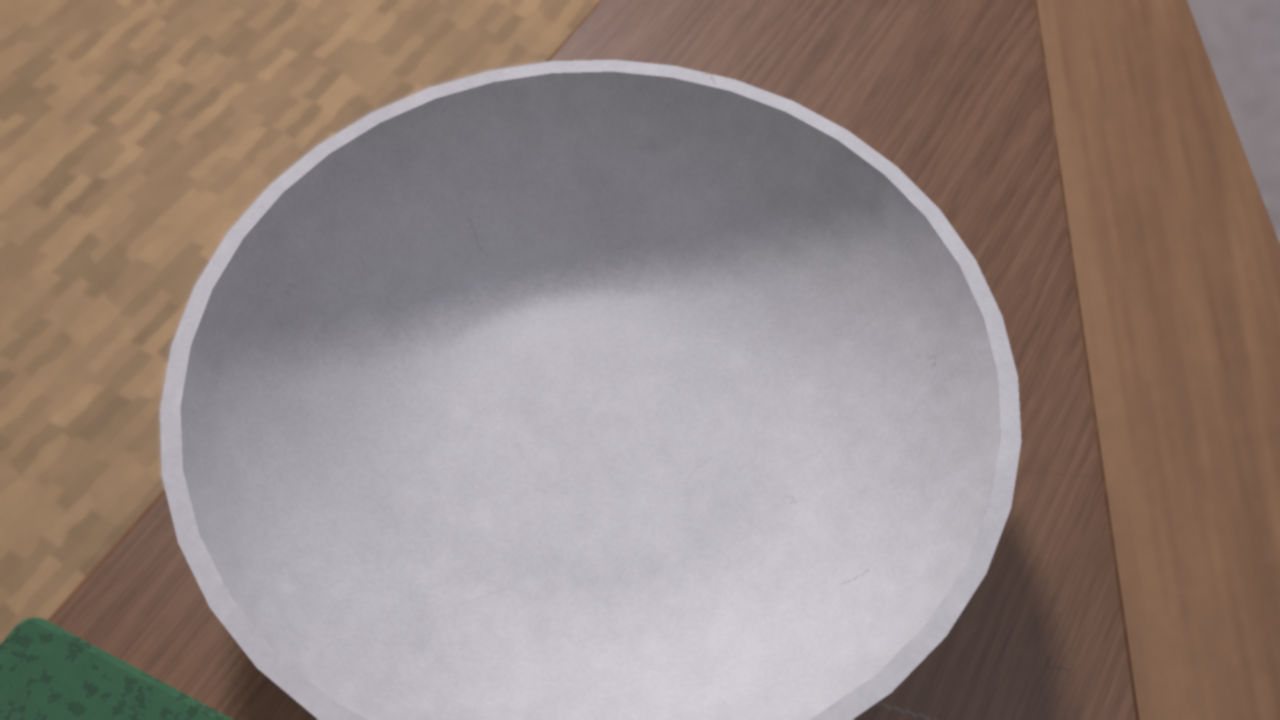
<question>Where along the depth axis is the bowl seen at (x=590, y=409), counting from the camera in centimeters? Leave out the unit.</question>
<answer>21.7</answer>
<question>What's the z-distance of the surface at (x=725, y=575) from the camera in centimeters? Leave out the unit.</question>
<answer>20.1</answer>
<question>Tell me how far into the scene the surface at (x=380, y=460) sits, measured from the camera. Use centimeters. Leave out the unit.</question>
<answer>21.0</answer>
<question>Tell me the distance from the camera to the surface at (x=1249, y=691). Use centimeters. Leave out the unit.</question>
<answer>19.4</answer>
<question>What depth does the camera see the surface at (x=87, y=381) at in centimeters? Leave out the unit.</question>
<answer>111.0</answer>
